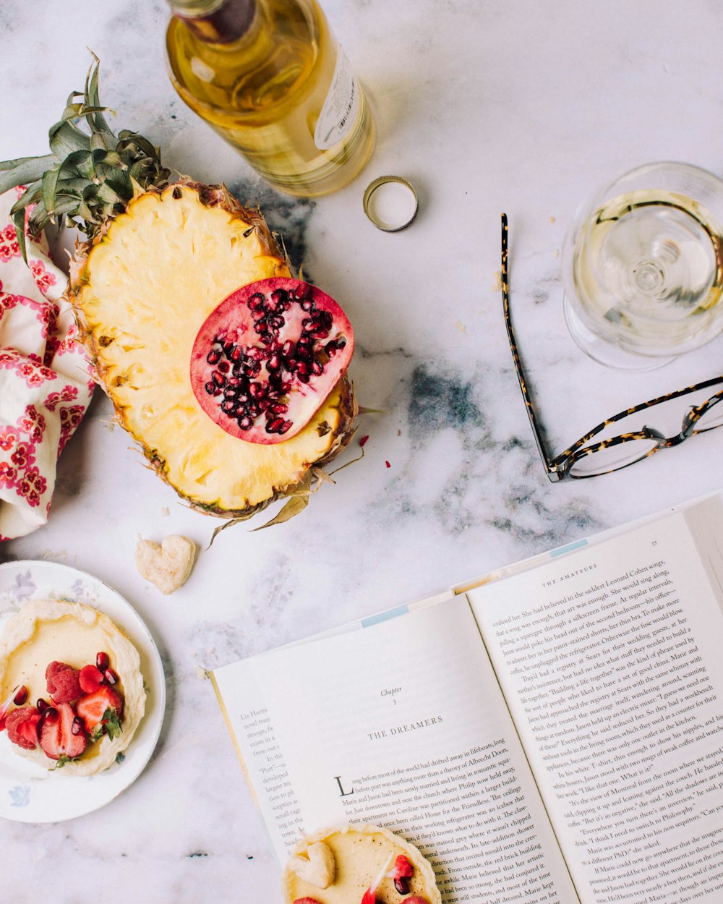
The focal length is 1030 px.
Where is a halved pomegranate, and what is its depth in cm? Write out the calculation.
Pixel: (270, 358)
Edges: (216, 423), (324, 293)
Apparent size = sqrt((324 - 216)**2 + (423 - 293)**2) = 169 px
Actual size ~ 8.1 cm
Depth = focal length * actual size / apparent size = 1030 * 8.1 / 169 = 49.4 cm
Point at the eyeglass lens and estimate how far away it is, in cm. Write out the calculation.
Pixel: (612, 458)
Edges: (568, 472), (658, 443)
Apparent size = sqrt((658 - 568)**2 + (472 - 443)**2) = 95 px
Actual size ~ 5.0 cm
Depth = focal length * actual size / apparent size = 1030 * 5.0 / 95 = 54.2 cm
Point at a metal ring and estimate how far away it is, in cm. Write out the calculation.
Pixel: (390, 202)
Edges: (379, 176), (402, 228)
Apparent size = sqrt((402 - 379)**2 + (228 - 176)**2) = 57 px
Actual size ~ 3.1 cm
Depth = focal length * actual size / apparent size = 1030 * 3.1 / 57 = 56.0 cm
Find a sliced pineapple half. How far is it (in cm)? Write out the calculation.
Pixel: (161, 331)
Edges: (134, 198), (250, 513)
Apparent size = sqrt((250 - 134)**2 + (513 - 198)**2) = 336 px
Actual size ~ 16.2 cm
Depth = focal length * actual size / apparent size = 1030 * 16.2 / 336 = 49.7 cm
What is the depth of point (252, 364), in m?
0.493
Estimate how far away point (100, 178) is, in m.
0.510
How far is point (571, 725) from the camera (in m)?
0.537
